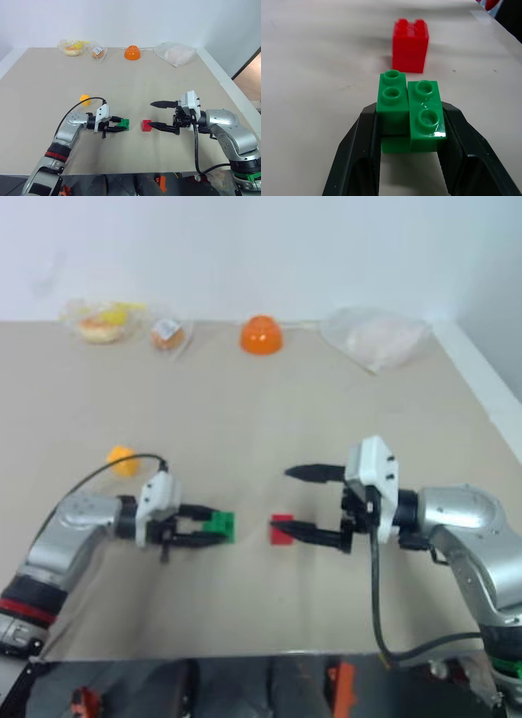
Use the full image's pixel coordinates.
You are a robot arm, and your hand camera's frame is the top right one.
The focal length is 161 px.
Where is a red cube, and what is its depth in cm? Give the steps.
Pixel: (409, 45)
Opposite edges: (409, 72), (411, 22)
Apparent size = √((411 − 409)² + (72 − 22)²) = 50 px
Real size ≈ 4.8 cm
Depth = focal length × real size / apparent size = 161 × 4.8 / 50 = 15.5 cm
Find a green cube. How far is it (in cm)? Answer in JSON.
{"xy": [411, 110], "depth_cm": 7.7}
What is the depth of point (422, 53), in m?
0.150
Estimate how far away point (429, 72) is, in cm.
16.4
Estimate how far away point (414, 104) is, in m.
0.079
